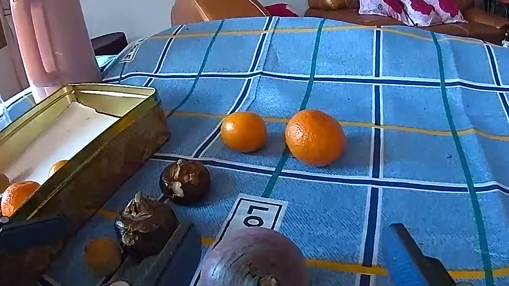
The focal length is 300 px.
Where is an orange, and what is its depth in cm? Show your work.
Location: (315, 138)
Edge pixels: (287, 124), (342, 151)
Apparent size = sqrt((342 - 287)^2 + (151 - 124)^2) = 61 px
Real size ≈ 4.8 cm
Distance = focal length * real size / apparent size = 300 * 4.8 / 61 = 23.6 cm
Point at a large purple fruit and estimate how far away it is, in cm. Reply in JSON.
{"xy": [254, 274], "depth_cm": 11.5}
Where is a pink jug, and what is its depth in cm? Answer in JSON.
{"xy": [57, 51], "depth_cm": 34.6}
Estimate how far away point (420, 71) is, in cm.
32.1
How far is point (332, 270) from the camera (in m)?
0.163
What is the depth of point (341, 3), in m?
2.248
